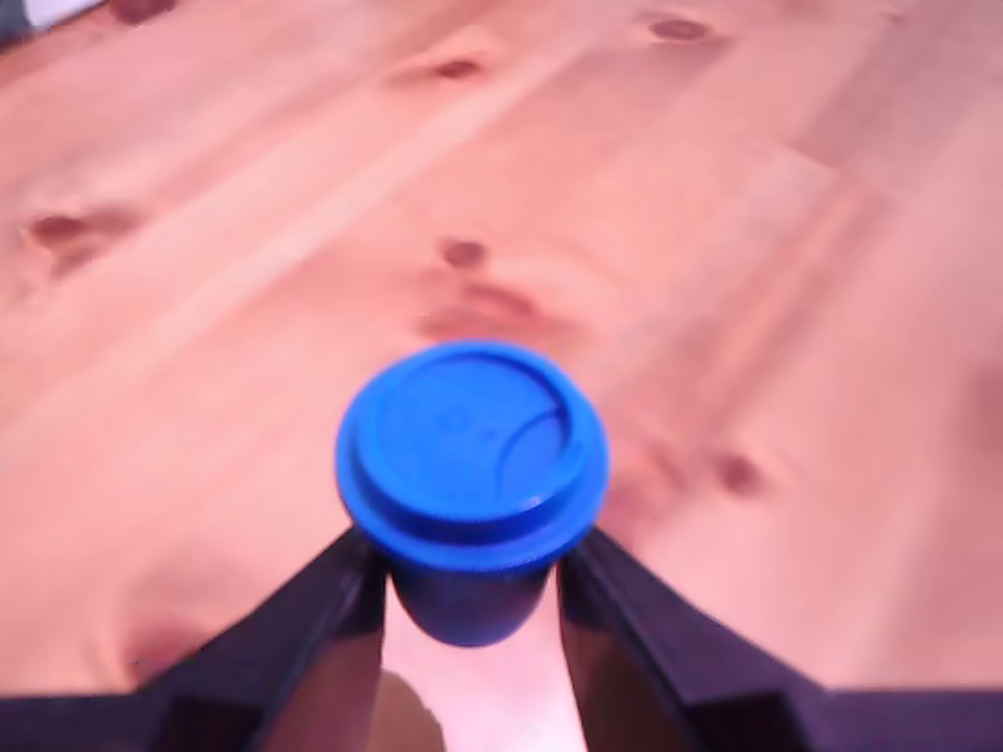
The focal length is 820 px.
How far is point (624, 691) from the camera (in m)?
0.092
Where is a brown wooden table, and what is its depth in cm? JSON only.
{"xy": [213, 362], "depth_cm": 23.1}
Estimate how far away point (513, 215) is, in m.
0.280
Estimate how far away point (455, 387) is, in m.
0.108
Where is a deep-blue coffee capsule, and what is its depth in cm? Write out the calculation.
Pixel: (473, 476)
Edge pixels: (376, 546), (595, 411)
Apparent size = √((595 − 376)² + (546 − 411)²) = 257 px
Actual size ≈ 3.2 cm
Depth = focal length × actual size ÷ apparent size = 820 × 3.2 ÷ 257 = 10.2 cm
